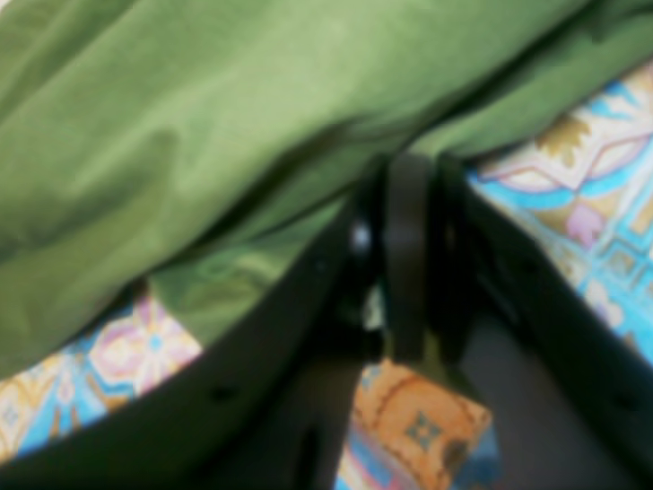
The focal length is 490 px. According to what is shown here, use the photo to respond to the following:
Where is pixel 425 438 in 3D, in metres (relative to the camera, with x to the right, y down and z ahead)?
(0.033, 0.064, 0.162)

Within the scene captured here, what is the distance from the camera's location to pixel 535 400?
66 millimetres

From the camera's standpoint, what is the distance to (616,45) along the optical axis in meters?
0.12

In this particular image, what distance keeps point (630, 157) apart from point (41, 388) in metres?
0.29

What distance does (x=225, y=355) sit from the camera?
0.07 metres

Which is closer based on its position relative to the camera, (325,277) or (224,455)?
(224,455)

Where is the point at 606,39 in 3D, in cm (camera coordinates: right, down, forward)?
(7.5, -5.5, 11.7)

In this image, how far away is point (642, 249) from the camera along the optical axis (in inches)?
5.09

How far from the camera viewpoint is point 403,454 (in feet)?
0.55

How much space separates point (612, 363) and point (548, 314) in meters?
0.01

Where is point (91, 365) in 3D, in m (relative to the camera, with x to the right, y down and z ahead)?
(-0.109, 0.057, 0.262)

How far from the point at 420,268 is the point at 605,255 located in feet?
0.24

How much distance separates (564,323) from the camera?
0.07 metres

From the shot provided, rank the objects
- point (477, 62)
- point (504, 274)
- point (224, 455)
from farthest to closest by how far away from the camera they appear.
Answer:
point (477, 62) → point (504, 274) → point (224, 455)

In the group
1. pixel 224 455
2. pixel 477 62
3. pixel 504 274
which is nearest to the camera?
pixel 224 455

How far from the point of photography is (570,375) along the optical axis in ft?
0.19

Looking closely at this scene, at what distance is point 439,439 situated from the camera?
6.30 inches

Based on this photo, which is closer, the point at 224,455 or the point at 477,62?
the point at 224,455

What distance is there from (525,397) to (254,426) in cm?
3.9

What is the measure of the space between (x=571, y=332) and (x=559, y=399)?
0.038 feet

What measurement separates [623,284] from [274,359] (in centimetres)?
11.3

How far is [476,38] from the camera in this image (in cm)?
11.2

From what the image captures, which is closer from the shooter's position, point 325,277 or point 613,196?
point 325,277
